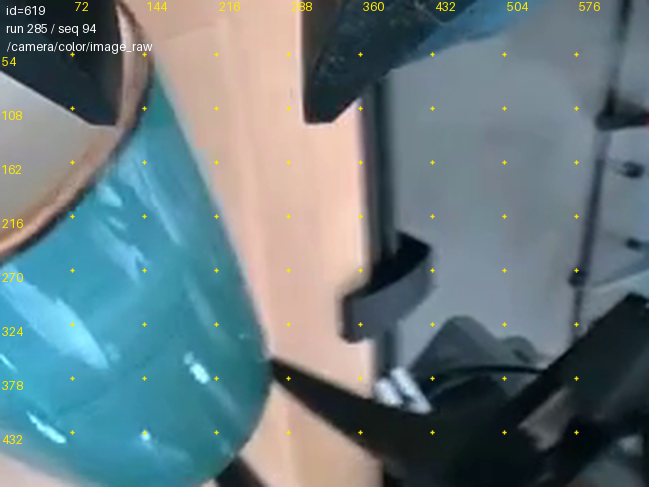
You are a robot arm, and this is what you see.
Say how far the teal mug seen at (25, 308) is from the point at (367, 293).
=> 24.5 cm
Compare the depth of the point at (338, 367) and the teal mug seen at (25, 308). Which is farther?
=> The point at (338, 367)
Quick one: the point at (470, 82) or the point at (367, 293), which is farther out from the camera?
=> The point at (470, 82)
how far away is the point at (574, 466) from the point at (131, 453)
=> 11.2 cm
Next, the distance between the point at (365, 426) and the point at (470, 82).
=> 173.5 cm
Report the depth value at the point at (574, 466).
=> 20.9 cm
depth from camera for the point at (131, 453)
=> 17.7 cm
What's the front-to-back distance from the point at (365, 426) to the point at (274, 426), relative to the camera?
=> 12.6 cm
